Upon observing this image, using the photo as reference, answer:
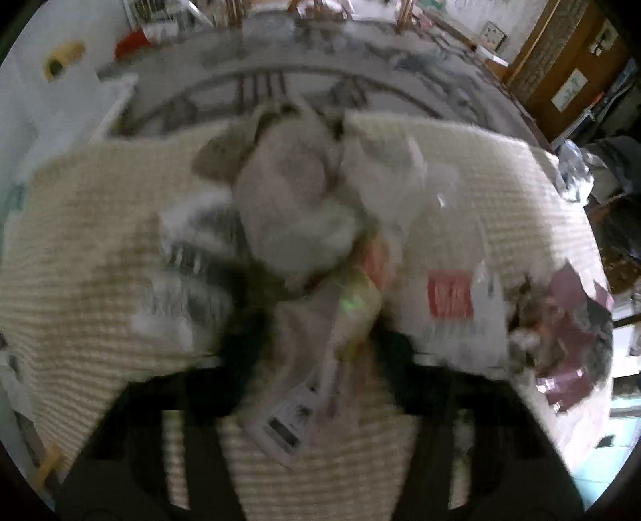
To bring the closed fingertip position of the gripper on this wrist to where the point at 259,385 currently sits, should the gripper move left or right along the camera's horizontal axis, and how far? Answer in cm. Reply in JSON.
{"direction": "left", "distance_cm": 3.4}

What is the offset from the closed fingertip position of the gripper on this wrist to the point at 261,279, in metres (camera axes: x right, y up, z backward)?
(-0.034, 0.018, -0.013)

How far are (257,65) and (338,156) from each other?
249mm

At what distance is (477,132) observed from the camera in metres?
0.216

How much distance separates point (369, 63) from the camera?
0.806 ft

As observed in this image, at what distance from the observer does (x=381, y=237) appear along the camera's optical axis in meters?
0.088

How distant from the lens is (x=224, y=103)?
19.9 cm

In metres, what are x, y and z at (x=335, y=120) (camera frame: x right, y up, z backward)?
(0.007, 0.051, -0.087)

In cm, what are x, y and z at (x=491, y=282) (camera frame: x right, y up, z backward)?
(9.1, -1.6, -10.6)

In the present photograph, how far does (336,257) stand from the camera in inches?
3.39

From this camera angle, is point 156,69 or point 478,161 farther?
point 156,69

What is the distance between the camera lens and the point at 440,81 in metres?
0.252

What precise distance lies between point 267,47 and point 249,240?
1.053ft

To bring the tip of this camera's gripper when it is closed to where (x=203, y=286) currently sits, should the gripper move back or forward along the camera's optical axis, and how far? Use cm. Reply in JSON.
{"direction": "back", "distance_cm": 3.2}

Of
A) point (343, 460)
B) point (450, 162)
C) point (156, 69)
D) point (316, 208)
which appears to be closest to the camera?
point (316, 208)

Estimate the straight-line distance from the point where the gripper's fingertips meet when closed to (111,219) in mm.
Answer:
171

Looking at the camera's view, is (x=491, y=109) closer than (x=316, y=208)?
No

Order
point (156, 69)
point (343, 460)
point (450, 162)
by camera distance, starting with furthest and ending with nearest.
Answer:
point (156, 69)
point (450, 162)
point (343, 460)

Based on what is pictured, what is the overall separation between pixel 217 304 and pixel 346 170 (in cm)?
7.7

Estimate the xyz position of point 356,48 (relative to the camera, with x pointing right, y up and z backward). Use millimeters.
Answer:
(54, 288, -260)

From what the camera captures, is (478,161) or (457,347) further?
(478,161)

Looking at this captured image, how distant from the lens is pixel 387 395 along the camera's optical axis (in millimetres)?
128

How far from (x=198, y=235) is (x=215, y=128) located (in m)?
0.131

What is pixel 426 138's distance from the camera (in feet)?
0.650

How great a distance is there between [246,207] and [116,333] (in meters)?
0.140

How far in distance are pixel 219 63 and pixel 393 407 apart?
395mm

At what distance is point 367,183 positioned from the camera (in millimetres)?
85
